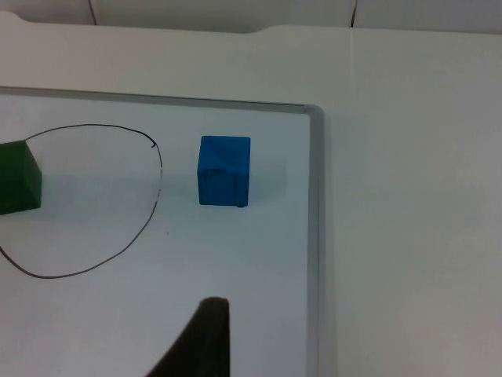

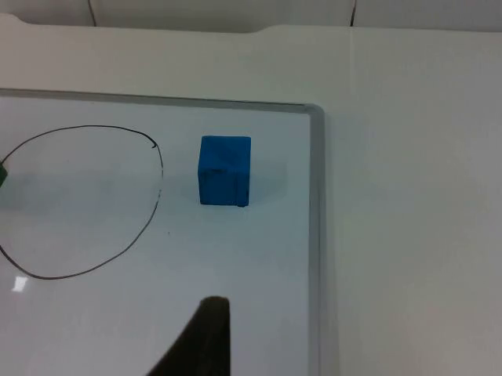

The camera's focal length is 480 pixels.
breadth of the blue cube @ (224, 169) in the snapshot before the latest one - 0.049 m
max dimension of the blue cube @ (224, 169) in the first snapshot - 0.069 m
